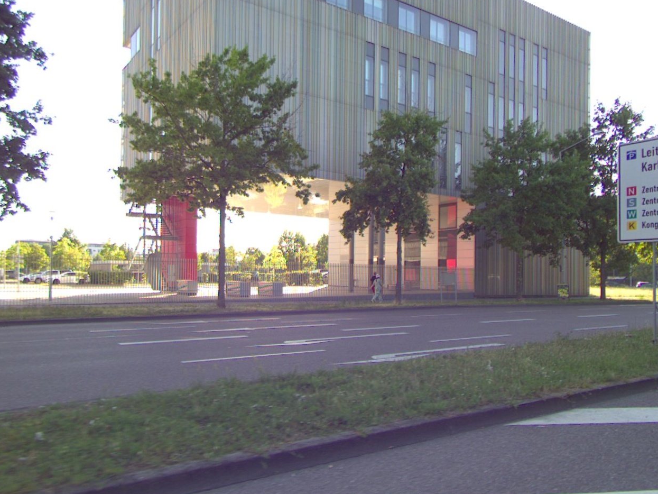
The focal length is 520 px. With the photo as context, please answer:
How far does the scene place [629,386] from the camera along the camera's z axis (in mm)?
7044

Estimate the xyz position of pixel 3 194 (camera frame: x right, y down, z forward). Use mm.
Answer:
(-11168, -1734, 16796)

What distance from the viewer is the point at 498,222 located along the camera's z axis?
31232 mm

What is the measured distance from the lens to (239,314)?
18302 millimetres

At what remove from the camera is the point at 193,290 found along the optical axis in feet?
106

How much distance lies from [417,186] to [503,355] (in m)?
18.7

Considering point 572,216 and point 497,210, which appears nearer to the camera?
point 497,210

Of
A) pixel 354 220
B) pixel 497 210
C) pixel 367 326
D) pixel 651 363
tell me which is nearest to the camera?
pixel 651 363

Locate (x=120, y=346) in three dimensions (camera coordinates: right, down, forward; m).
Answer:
(-4.06, 1.87, 9.69)

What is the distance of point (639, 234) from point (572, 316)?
903cm

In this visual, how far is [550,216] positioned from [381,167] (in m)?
15.6

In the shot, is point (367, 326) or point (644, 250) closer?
point (367, 326)

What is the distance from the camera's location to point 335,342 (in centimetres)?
1073

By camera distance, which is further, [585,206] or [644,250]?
[644,250]

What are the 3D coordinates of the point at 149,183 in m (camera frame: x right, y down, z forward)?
(-6.45, -2.19, 18.14)

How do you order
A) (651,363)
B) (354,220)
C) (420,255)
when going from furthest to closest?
(420,255) → (354,220) → (651,363)

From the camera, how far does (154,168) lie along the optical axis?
19092 mm

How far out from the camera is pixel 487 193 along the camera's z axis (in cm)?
3189

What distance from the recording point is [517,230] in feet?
108

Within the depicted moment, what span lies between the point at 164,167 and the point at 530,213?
2135 cm

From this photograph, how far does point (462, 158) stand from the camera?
4086 cm

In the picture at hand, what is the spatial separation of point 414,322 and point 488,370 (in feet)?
31.2

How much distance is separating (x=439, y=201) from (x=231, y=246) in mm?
35438
